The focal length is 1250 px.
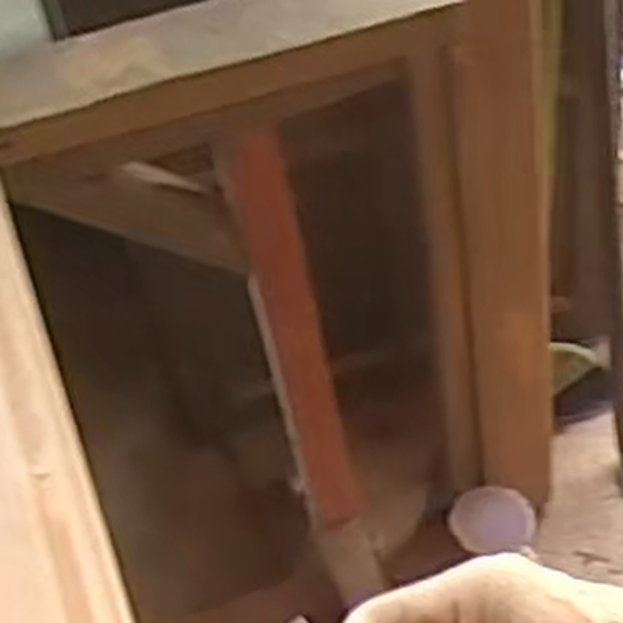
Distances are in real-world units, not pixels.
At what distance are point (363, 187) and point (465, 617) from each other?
107.1 centimetres

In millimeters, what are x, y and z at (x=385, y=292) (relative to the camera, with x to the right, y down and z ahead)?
(93, -24, 1563)

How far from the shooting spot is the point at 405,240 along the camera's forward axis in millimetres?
1488

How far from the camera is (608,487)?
5.214 feet

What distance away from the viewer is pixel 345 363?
62.68 inches

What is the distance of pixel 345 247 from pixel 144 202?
1.803 ft

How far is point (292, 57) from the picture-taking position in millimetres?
882

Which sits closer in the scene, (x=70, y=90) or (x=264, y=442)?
(x=70, y=90)

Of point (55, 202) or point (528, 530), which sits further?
point (528, 530)

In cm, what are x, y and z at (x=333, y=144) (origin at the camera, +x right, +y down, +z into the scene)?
(2.4, -17.6, 133.9)

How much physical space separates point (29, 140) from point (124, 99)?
7.1 cm

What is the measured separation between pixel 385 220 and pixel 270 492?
44.0 cm

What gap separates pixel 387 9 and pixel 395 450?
79.9cm

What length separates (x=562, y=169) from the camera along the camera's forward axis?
5.172 feet

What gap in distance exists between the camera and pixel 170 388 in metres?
1.632

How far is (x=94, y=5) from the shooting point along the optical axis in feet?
4.392

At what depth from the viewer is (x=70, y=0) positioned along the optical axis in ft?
4.360

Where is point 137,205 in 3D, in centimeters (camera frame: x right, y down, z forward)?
(-13.0, -7.9, 95.6)

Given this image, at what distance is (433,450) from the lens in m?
1.616

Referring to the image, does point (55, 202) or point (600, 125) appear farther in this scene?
point (600, 125)

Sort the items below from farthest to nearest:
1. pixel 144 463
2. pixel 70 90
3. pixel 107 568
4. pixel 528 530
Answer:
pixel 144 463 → pixel 528 530 → pixel 70 90 → pixel 107 568

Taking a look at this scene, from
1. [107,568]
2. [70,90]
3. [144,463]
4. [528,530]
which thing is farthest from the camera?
[144,463]

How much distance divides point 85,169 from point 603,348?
97.8 cm
